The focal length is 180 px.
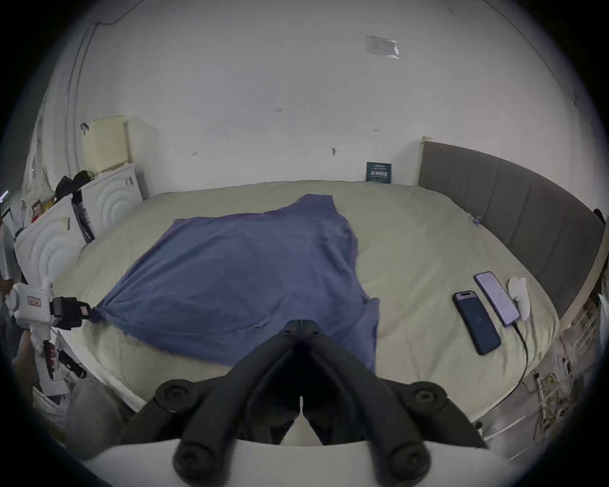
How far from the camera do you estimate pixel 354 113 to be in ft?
2.90

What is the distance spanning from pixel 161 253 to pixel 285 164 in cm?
90.1

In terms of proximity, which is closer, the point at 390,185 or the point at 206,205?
the point at 206,205

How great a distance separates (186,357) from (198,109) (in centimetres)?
139.4

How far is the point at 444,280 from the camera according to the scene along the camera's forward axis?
0.32m

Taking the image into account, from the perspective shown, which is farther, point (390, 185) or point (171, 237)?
point (390, 185)

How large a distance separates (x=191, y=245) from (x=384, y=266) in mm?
505

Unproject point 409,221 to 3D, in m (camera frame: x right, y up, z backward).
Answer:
(0.348, 0.074, -0.535)

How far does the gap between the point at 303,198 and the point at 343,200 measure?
206 millimetres

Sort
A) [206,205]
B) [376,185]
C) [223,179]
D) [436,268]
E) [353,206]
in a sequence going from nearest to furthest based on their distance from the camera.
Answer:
1. [436,268]
2. [353,206]
3. [206,205]
4. [376,185]
5. [223,179]

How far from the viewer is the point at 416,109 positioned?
801 mm

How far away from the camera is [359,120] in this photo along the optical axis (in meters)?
0.91

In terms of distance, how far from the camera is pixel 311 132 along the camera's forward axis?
0.97m

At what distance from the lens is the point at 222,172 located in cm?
111.4

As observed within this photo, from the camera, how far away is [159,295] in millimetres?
298

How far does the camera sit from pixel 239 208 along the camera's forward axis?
27.43 inches

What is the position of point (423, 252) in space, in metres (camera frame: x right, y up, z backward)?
(0.308, -0.022, -0.399)

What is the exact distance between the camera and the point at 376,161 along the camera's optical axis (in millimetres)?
1041

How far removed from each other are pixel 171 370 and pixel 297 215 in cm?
51.6

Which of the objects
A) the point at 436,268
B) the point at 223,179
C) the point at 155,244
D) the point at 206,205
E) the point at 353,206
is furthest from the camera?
the point at 223,179

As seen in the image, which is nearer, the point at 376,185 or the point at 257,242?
the point at 257,242

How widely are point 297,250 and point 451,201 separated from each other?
0.75 metres

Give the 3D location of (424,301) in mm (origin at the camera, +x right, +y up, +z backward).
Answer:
(232, -110, -288)
